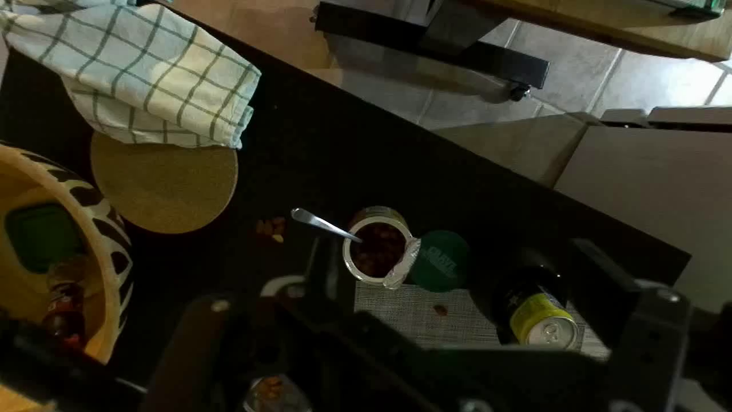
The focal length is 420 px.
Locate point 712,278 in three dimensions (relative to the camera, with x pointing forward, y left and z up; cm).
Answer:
(69.2, -56.5, -11.7)

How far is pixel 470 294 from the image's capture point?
54.4 centimetres

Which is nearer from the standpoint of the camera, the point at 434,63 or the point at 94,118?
the point at 94,118

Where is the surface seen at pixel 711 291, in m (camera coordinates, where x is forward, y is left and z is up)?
(0.683, -0.557, -0.137)

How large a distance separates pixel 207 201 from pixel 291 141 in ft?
0.441

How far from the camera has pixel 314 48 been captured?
3.920ft

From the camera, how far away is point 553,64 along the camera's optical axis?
120.7 cm

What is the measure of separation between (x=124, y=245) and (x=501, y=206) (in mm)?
449

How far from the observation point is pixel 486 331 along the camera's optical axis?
23.22 inches

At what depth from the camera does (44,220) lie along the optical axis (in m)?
0.533

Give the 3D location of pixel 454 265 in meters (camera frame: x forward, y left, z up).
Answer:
(0.564, -0.116, -0.078)

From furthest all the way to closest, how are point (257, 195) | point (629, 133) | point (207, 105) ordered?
point (629, 133)
point (257, 195)
point (207, 105)

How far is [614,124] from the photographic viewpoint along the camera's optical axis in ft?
4.042

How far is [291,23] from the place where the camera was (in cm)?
117.9

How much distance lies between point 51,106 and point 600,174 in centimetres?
115.8

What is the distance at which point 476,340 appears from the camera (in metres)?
0.593

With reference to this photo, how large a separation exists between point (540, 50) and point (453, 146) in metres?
0.849

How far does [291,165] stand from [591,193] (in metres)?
0.883

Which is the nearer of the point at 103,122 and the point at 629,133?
the point at 103,122

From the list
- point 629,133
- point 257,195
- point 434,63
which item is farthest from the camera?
point 434,63

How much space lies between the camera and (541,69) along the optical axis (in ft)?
3.764

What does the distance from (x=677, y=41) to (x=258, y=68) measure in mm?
507

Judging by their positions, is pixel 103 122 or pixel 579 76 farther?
pixel 579 76
